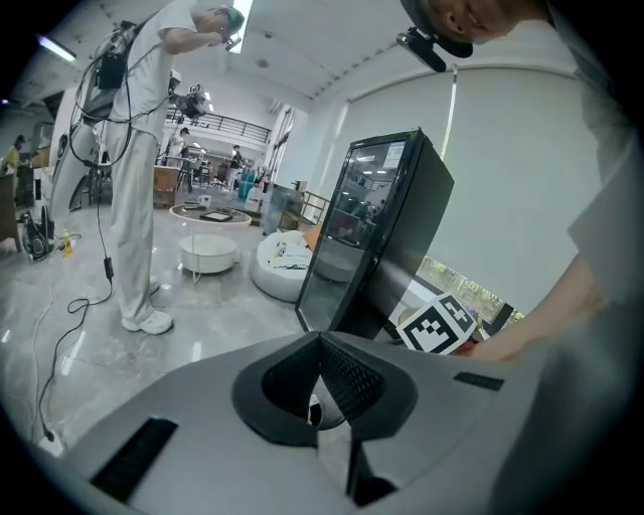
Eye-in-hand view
Q1. What's the camera depth reading for the spot at pixel (314,166)? No need to be exact.
A1. about 2.2 meters

Q2. Estimate the distance that separates the spot at pixel (337,240) and the spot at pixel (287,172). No need to be exact.
A2. about 3.2 meters

Q3. Camera-to-spot at pixel (281,229) range? No need to be exact.
A3. about 2.2 meters

Q4. What is the direct line distance between the spot at pixel (397,227) and the spot at pixel (284,235)? No need to be exact.
A4. about 1.2 meters

Q5. Please tell me the depth of the spot at pixel (319,133) as seen from the camera. No need to be exact.
A5. about 2.1 meters

